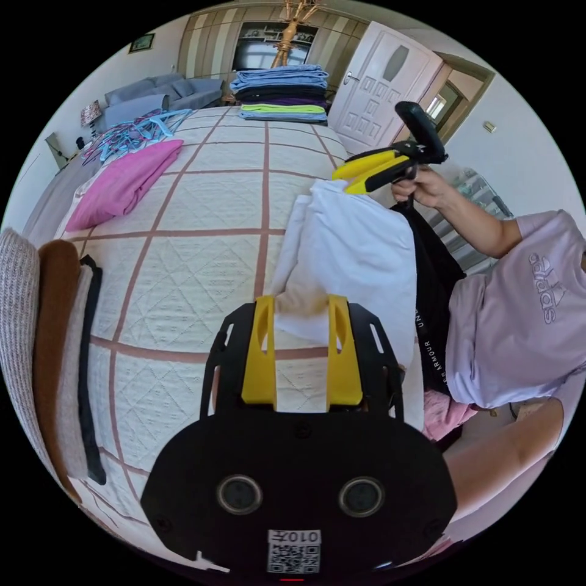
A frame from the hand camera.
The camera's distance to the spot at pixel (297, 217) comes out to 264 millimeters.
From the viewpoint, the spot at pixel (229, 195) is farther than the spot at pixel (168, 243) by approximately 54 millimeters.
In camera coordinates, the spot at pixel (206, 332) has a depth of 187 millimeters.
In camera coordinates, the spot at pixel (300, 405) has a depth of 180 millimeters.
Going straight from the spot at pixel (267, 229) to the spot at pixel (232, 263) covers 80 millimeters.
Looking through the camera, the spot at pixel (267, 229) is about 254 millimeters away.
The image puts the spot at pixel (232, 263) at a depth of 224 millimeters.
